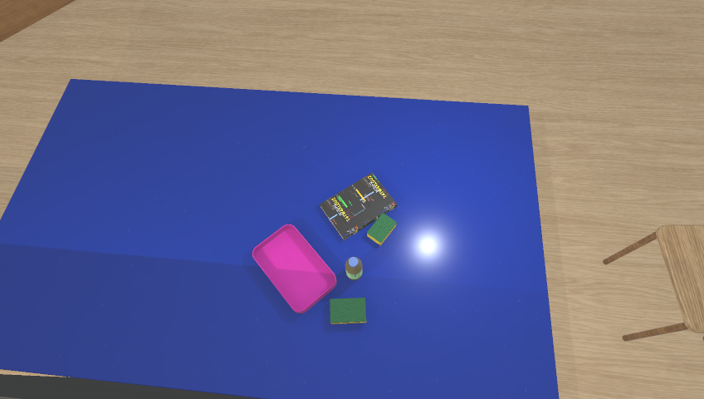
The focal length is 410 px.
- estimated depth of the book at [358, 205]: 146 cm.
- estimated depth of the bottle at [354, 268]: 128 cm.
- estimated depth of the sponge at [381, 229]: 141 cm.
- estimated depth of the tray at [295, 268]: 139 cm.
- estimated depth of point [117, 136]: 165 cm.
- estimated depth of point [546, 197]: 230 cm.
